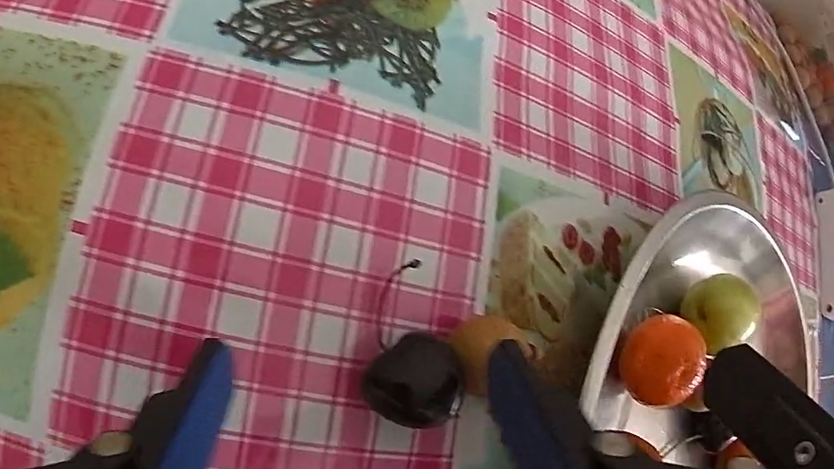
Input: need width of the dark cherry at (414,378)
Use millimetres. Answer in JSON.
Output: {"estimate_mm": 26}
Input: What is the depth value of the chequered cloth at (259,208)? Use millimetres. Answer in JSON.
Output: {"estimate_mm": 142}
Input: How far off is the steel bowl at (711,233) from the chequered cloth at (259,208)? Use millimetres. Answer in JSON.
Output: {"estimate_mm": 204}
